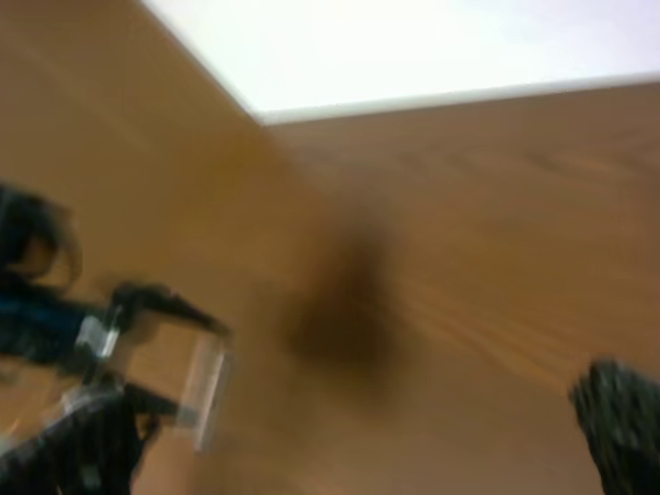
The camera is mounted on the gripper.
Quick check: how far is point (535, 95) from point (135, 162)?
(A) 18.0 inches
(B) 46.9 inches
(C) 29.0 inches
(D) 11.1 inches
C
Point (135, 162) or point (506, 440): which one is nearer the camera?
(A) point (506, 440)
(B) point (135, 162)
A
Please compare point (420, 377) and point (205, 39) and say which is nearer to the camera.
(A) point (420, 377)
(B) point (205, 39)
A
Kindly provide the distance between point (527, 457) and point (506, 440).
0.7 inches
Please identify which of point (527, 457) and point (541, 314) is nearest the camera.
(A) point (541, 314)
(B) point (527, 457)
B
